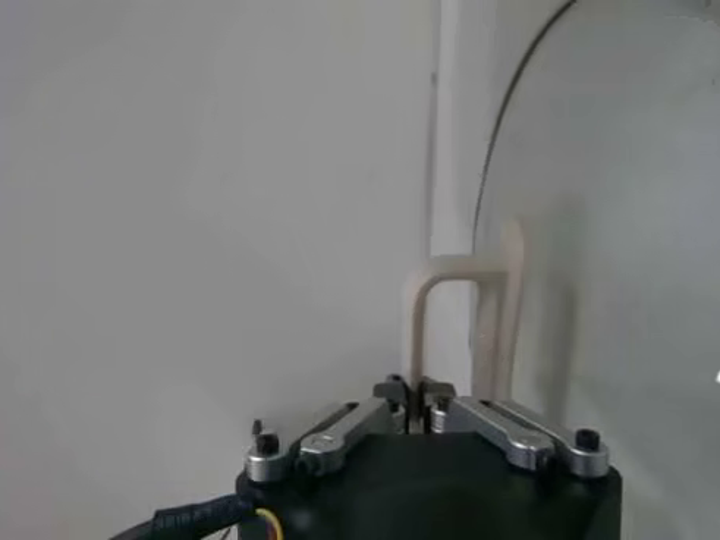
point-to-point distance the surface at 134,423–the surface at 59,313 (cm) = 16.4
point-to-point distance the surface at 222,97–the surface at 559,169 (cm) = 40.4
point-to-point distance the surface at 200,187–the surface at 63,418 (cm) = 34.8
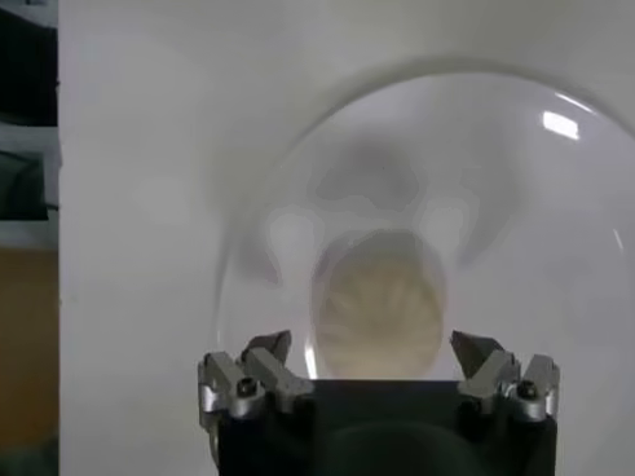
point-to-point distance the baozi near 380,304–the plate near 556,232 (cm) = 12.7
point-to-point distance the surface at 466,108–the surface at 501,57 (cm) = 5.8
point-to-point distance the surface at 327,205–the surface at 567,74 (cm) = 18.6
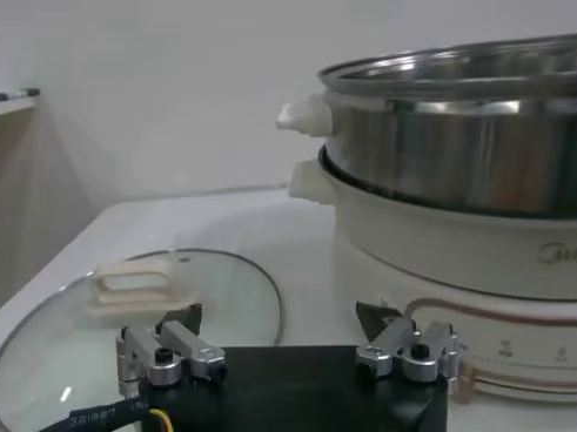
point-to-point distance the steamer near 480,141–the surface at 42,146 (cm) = 72.6
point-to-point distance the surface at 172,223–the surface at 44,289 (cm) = 20.8
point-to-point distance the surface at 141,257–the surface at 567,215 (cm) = 46.4
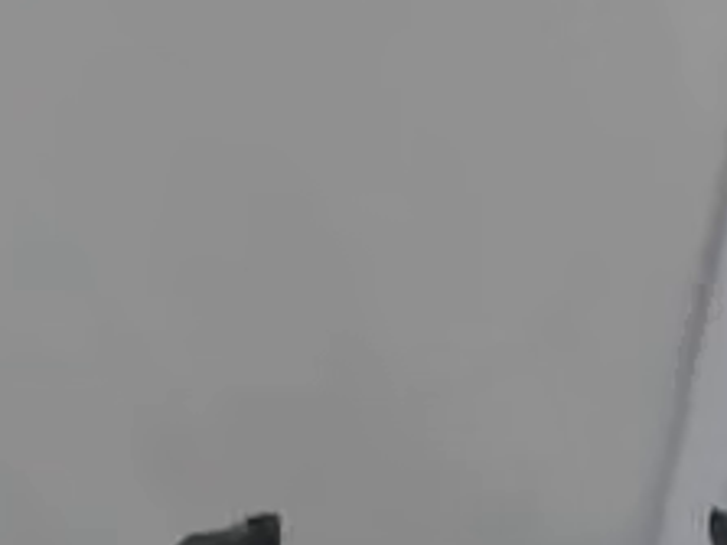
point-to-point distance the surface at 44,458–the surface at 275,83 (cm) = 28.2
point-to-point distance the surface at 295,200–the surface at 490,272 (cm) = 12.6
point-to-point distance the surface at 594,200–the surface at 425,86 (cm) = 12.2
